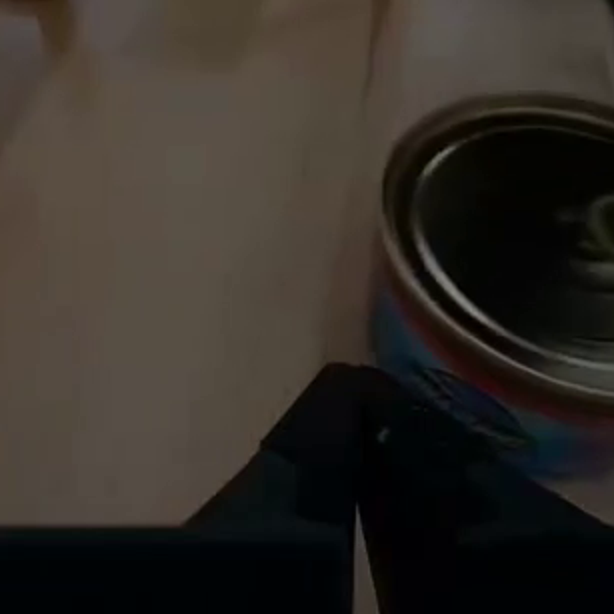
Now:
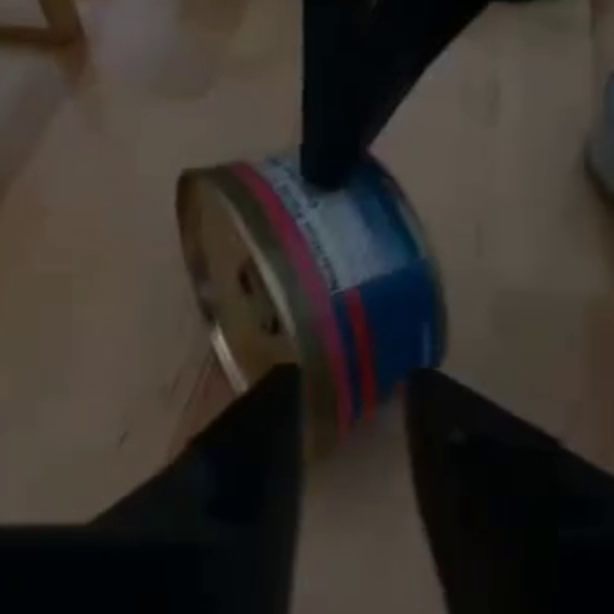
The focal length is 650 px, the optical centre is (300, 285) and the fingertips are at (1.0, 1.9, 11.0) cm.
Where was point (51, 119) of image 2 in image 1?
[33, 86]
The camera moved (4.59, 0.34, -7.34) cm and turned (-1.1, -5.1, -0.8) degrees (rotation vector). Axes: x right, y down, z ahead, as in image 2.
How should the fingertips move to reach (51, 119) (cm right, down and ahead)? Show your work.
Same point in image 1: (33, 86)
Lens distortion: small
With the camera's turn undone = (33, 86) rotated by (1.1, 5.1, 0.8) degrees = (100, 76)
Disparity in x = 100 − 51 = 49 px
Pixels from centre = 100 − 300 = -200 px
Depth = (focal length × move right − pixels from centre × move ahead) / disparity = (650 × 4.59 − (-200) × (-7.34)) / 49 = (2983.5 − 1468) / 49 = 1515.5 / 49 = 30.9 cm
Right of the camera ≈ -11.9 cm
Down from the camera ≈ -8.0 cm
Offset = (right, down, depth) − fingertips = (-11.9, -8.0, 30.9) − (1.0, 1.9, 11.0) = (-12.9, -9.9, 19.9) cm
Between the fingers? no
